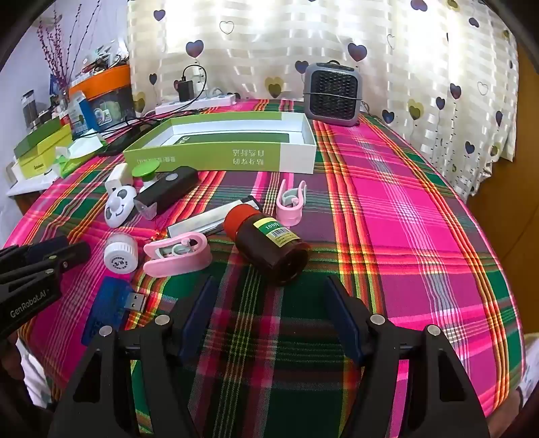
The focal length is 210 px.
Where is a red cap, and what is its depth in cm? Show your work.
Location: (242, 212)
Endpoints: (225, 232), (250, 205)
Size in pixels = √((250 - 225)² + (232 - 205)²) = 37 px
Real size ≈ 2.5 cm
Depth = focal length × real size / size in pixels = 210 × 2.5 / 37 = 14.2 cm
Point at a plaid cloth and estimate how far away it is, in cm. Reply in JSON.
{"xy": [384, 224], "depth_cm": 16.5}
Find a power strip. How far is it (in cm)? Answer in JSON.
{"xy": [223, 101], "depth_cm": 50.2}
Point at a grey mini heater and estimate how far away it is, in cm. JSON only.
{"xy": [334, 89], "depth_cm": 32.4}
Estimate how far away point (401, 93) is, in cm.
47.4
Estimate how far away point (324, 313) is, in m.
0.110
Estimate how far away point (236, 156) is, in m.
0.211
